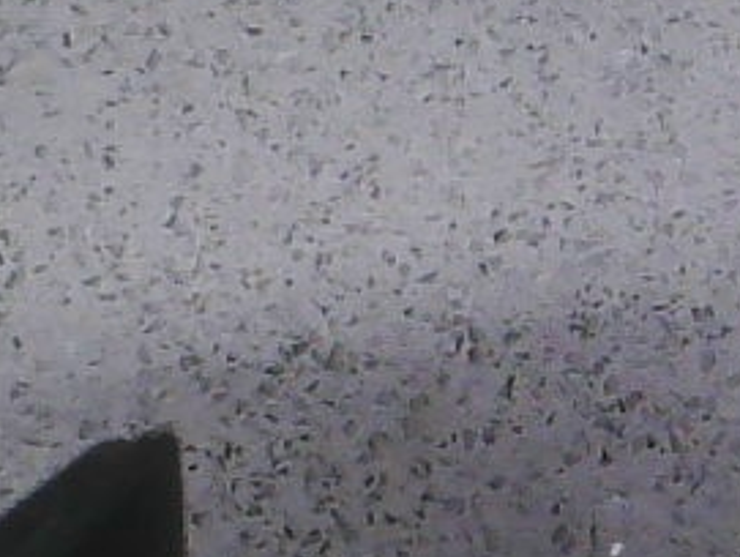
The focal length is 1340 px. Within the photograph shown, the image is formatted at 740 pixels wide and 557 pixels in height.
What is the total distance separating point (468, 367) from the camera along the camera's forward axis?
0.739 ft

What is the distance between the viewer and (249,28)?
0.25 meters

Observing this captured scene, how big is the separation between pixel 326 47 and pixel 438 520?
0.288 feet

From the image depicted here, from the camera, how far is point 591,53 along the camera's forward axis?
242 mm

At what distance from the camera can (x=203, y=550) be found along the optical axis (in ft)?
0.72

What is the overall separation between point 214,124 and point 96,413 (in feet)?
0.18

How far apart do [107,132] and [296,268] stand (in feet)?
0.14

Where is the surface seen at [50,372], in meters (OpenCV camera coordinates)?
(-0.052, 0.015, 0.230)

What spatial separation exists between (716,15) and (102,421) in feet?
0.43

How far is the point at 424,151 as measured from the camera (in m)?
0.24

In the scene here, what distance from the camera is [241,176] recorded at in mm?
239

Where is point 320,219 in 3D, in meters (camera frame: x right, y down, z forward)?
(-0.008, -0.010, 0.235)

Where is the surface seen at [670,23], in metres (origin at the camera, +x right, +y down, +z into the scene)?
(0.056, -0.048, 0.243)

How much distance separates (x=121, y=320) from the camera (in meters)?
0.23

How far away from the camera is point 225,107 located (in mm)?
243

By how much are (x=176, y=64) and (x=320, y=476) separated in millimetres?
80

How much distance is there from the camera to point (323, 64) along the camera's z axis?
245mm

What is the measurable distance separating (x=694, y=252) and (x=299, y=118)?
0.244 ft
